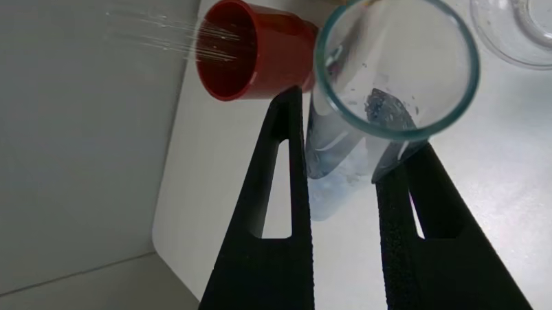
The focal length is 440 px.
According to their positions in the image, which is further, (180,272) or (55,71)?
(180,272)

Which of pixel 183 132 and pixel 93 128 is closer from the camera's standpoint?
pixel 93 128

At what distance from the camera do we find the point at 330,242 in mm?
416

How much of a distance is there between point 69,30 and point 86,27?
0.055ft

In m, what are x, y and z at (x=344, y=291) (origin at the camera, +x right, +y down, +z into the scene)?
(0.062, 0.123, 0.411)

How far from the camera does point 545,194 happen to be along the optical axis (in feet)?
0.927

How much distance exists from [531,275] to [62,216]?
485 mm

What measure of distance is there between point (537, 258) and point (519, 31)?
0.151 metres

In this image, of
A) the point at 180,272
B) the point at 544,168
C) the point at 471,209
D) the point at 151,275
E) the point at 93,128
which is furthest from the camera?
the point at 151,275

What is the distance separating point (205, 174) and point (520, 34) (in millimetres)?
374

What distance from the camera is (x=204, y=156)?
0.541m

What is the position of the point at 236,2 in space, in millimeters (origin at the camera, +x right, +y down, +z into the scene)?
(-31, -120, 340)

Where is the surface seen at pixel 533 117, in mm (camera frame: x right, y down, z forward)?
(170, -24, 283)

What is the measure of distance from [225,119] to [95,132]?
5.87 inches

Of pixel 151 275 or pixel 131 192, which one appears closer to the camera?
pixel 131 192

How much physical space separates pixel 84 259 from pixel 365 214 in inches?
15.28

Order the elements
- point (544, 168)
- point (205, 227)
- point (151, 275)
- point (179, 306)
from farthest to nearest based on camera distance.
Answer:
1. point (179, 306)
2. point (151, 275)
3. point (205, 227)
4. point (544, 168)

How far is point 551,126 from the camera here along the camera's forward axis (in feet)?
0.903

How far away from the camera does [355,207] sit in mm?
393

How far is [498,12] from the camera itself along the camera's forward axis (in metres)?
0.288

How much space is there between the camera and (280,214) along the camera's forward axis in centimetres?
44.1

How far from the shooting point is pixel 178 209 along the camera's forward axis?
23.27 inches

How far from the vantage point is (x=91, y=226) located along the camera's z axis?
1.875 ft
